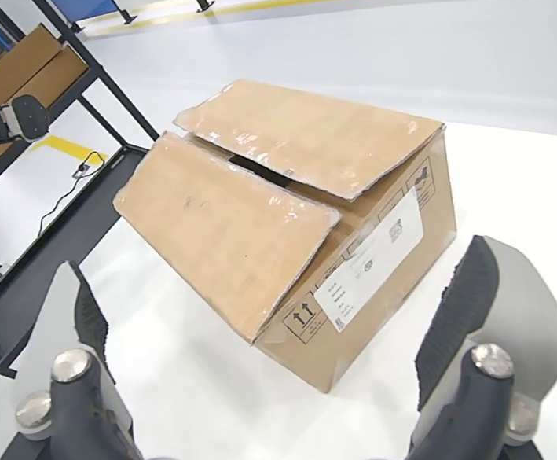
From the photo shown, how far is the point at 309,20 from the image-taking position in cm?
219.3

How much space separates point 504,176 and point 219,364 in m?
0.414

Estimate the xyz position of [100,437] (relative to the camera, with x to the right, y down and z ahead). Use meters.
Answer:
(-0.032, 0.038, 0.071)

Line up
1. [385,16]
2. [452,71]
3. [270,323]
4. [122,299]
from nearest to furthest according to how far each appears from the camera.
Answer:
[270,323] < [122,299] < [452,71] < [385,16]

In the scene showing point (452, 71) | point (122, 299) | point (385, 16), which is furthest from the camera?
point (385, 16)

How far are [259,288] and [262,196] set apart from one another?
0.089 meters

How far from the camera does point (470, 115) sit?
130.5 cm

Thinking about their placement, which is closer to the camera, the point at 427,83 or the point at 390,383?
the point at 390,383

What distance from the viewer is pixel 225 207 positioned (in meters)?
0.367

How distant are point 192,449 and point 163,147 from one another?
1.154 ft

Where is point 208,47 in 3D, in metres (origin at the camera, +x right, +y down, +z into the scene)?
(-0.476, -1.241, 2.569)

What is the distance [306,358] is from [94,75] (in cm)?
89.4

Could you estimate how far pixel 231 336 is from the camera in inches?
19.38

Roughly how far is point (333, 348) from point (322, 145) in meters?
0.190

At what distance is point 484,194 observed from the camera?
0.440m

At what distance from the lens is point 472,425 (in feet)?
0.205

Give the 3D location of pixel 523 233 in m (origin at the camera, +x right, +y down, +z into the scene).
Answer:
(0.263, 0.005, 0.394)

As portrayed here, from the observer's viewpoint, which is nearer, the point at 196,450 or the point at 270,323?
the point at 270,323

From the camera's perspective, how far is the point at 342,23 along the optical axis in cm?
203.0

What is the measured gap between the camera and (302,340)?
0.324 metres

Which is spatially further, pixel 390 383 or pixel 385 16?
pixel 385 16

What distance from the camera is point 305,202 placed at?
1.041 feet

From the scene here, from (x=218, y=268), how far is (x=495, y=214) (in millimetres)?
313
